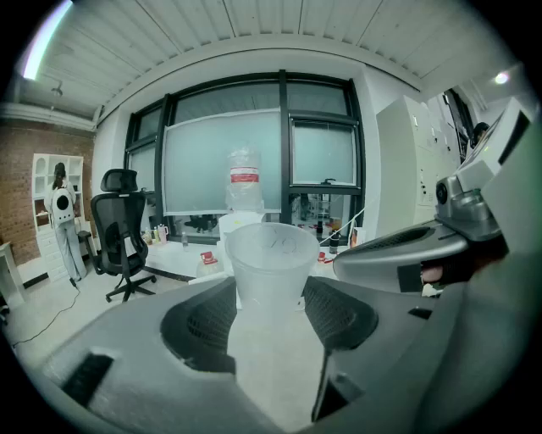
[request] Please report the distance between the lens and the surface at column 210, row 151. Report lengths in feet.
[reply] about 4.4 ft
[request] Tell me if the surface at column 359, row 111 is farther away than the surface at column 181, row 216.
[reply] no
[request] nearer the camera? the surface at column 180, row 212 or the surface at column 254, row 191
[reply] the surface at column 254, row 191
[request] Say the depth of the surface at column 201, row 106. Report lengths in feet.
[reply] about 4.3 ft
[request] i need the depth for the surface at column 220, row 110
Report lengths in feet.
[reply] about 4.3 ft
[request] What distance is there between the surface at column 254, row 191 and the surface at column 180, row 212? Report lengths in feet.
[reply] about 4.2 ft
